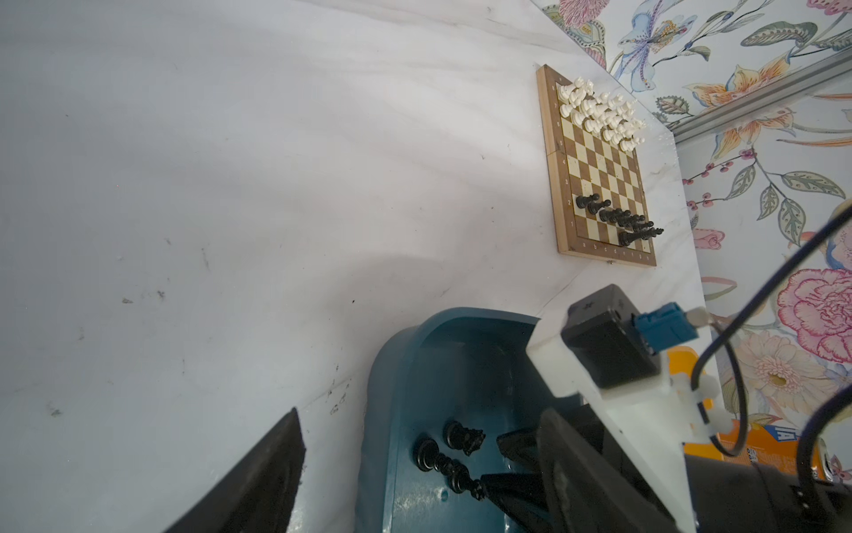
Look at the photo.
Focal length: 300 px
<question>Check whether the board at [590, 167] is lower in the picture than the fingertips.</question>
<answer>No.</answer>
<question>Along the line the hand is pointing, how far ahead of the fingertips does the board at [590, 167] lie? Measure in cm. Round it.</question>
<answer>36 cm or so.</answer>
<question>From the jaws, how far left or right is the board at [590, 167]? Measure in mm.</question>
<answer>Something like 238 mm to the right.</answer>
